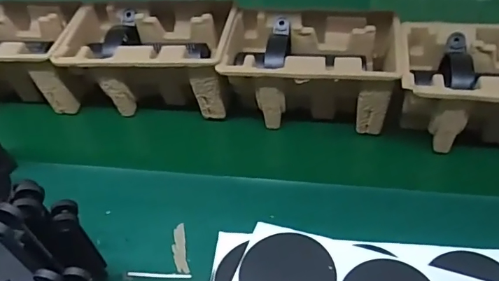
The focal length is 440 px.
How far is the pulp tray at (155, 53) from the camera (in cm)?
62.9
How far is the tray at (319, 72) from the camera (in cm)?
59.6
